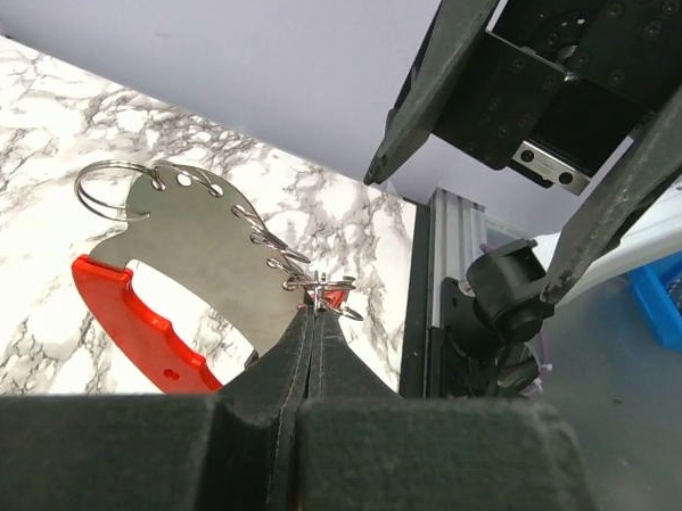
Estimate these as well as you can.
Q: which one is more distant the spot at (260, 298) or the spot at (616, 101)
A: the spot at (616, 101)
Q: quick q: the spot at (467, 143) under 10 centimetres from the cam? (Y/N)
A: N
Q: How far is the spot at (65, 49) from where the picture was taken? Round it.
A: 70 centimetres
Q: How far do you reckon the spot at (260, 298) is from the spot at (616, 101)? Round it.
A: 16 centimetres
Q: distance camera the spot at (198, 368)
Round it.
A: 17 centimetres
